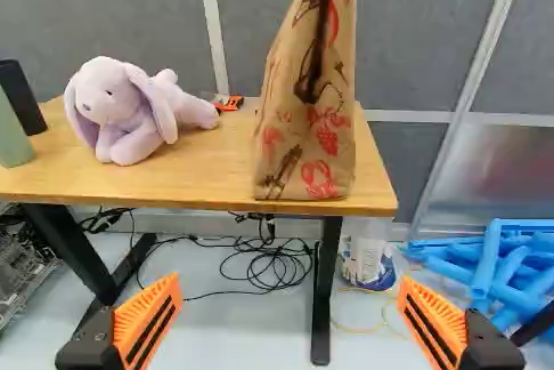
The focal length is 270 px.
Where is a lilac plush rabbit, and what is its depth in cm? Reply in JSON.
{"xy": [124, 109], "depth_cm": 53.7}
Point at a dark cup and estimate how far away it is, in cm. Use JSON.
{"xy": [22, 86], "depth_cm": 63.8}
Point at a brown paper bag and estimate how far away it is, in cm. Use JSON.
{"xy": [306, 138], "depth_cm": 44.0}
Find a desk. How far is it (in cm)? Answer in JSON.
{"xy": [204, 173], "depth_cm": 57.2}
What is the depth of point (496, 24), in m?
0.83
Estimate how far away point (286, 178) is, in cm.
47.7
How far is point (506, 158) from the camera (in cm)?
111.7
